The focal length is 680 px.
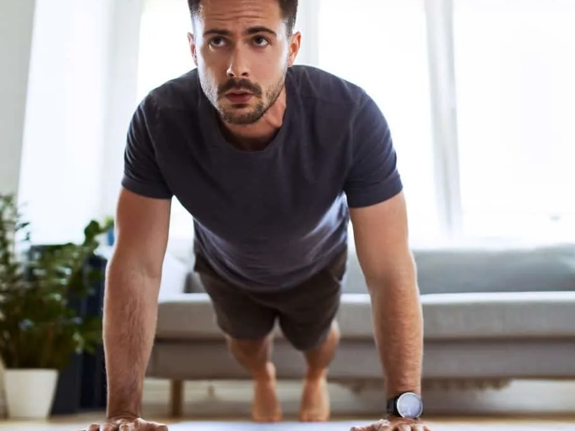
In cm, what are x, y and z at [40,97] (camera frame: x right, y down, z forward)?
(-111, -53, 312)

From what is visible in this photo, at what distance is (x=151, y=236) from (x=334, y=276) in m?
0.65

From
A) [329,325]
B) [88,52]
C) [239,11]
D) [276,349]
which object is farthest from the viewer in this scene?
[88,52]

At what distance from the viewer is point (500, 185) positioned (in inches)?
148

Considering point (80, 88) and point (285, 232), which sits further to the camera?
point (80, 88)

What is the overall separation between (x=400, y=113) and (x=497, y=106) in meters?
0.55

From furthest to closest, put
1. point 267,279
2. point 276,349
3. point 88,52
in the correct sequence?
point 88,52
point 276,349
point 267,279

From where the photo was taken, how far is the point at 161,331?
2534 mm

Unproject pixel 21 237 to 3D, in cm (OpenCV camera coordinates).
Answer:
(-110, 9, 290)

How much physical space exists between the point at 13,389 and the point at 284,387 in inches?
48.1

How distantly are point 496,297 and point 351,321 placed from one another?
0.56 meters

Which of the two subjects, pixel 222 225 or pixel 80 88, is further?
pixel 80 88

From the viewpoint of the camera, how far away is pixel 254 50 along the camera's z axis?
1244mm

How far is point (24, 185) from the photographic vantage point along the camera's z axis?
297 centimetres

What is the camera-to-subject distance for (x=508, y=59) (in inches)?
153

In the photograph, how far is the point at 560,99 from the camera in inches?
150

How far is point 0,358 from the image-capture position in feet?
8.59

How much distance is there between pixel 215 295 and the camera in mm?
1905

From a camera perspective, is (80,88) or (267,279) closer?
(267,279)

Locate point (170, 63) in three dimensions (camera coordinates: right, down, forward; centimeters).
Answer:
(-67, -88, 395)

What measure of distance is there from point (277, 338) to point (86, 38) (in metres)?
1.97

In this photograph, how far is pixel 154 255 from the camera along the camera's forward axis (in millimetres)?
1309

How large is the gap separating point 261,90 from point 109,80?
9.41 feet
